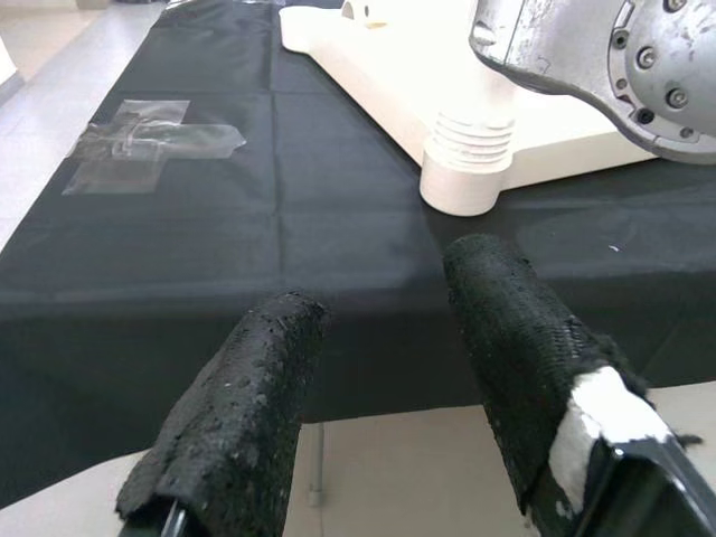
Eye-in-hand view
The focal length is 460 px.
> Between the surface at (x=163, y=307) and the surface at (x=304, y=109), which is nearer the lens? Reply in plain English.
The surface at (x=163, y=307) is the nearer one.
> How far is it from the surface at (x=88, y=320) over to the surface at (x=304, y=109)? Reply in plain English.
Best guess: 27.4 centimetres.
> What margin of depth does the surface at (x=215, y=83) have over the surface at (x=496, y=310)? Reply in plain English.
37.8 centimetres farther.
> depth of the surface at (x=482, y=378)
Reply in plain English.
Roughly 8.2 centimetres.
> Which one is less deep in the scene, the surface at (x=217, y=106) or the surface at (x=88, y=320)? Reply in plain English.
I'd say the surface at (x=88, y=320).
